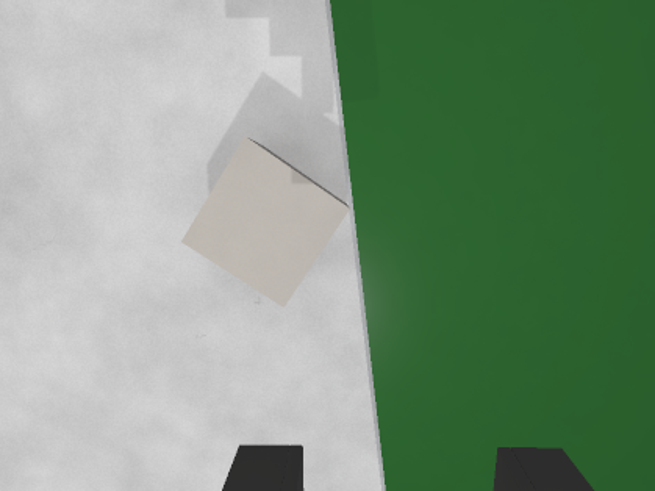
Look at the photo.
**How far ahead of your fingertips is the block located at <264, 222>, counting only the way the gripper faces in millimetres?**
90

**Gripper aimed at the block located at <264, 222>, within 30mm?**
Nope

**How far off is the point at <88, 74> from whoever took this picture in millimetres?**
194

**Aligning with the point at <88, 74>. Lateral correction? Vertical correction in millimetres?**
left: 112 / up: 91

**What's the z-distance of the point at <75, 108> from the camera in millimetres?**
197

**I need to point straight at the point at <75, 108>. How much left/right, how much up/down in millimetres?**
left: 118 / up: 78

